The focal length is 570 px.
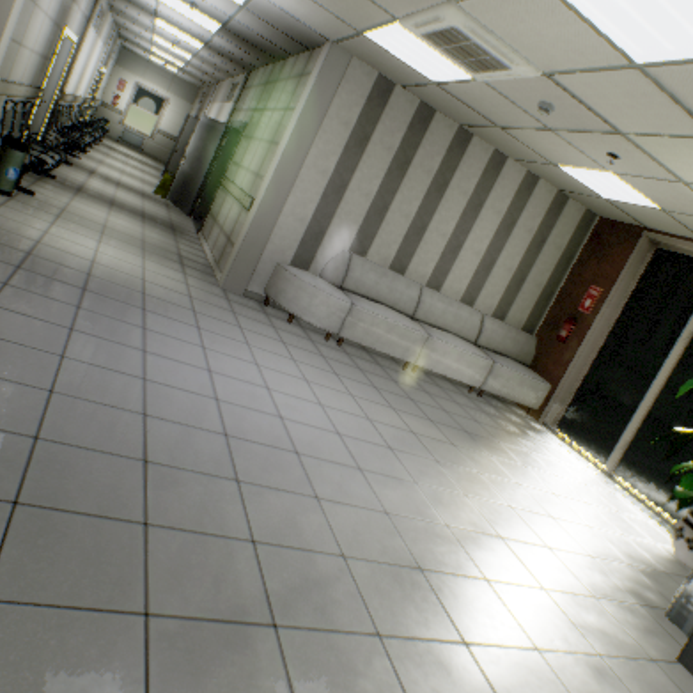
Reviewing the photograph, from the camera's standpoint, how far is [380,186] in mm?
7498

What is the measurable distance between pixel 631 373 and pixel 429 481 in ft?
15.4

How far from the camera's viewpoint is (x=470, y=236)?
26.9 ft

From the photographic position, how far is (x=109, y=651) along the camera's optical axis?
1910 mm

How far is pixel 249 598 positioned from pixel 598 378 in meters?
7.07

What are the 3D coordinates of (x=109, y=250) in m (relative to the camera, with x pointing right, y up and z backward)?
(-2.64, 1.09, -6.51)

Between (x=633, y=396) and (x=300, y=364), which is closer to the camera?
(x=300, y=364)

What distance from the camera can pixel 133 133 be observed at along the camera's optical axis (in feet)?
73.1

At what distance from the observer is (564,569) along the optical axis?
13.2 feet

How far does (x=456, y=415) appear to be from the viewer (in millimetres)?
6704

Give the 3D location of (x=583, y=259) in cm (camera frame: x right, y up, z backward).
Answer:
(384, 140, -882)

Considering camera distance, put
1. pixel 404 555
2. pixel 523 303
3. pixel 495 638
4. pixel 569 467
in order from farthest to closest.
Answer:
pixel 523 303 → pixel 569 467 → pixel 404 555 → pixel 495 638

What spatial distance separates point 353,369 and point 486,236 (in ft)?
10.8

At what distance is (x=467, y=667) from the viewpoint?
8.51 feet

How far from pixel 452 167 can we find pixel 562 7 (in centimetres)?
439

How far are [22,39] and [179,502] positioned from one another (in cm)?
639

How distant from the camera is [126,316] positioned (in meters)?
4.81

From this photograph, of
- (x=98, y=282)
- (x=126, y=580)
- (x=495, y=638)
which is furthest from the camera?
(x=98, y=282)

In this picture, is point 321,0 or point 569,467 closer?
point 321,0

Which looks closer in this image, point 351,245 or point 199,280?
point 199,280

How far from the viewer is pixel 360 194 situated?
7.45 metres

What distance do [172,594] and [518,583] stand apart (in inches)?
87.2

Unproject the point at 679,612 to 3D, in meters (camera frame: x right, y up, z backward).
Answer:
(2.35, -1.86, -3.94)
